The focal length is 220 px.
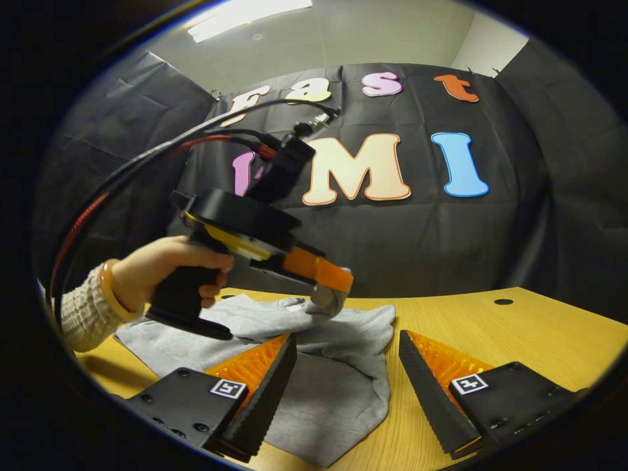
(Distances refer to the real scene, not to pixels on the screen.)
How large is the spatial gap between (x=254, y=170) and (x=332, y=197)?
39.1 centimetres

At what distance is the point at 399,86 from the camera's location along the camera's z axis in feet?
2.238

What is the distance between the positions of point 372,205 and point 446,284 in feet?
1.278

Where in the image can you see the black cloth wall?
[549, 196]

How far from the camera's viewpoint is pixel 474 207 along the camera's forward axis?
0.545 m

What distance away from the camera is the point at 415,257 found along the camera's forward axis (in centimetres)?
60.5

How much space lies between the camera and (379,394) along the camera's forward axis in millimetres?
154

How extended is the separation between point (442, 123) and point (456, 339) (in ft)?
2.745

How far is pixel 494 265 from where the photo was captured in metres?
0.507

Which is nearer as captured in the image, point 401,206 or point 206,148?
point 401,206

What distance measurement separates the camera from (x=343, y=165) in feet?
2.310

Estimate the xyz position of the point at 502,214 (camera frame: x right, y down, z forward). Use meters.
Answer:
(0.647, -0.091, 0.505)

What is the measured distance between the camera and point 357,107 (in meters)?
0.723

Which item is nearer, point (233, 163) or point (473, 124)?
point (473, 124)

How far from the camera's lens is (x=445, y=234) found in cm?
57.6

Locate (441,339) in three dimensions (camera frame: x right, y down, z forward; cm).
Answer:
(21.3, 20.7, 27.2)

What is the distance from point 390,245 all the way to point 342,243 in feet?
0.522

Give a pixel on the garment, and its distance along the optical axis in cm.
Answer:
(320, 366), 21.4 cm

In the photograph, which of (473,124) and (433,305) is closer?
(433,305)
